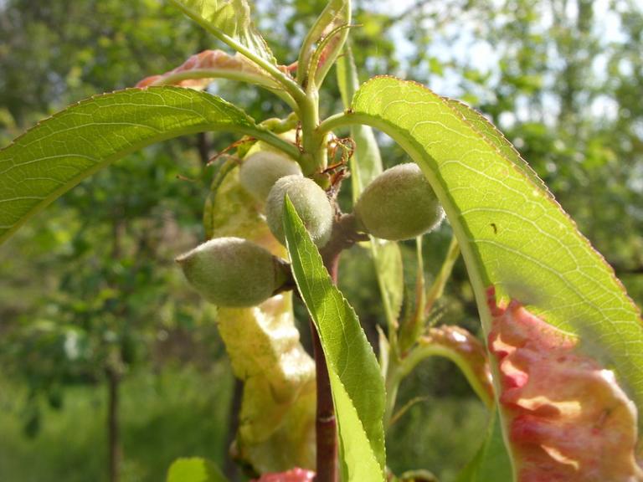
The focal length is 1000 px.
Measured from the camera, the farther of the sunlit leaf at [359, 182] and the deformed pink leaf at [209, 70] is the sunlit leaf.
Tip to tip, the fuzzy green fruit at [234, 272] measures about 2.1 centimeters.
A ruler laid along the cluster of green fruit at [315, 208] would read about 4.9 centimeters.
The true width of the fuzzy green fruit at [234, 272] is 1.3 centimeters.
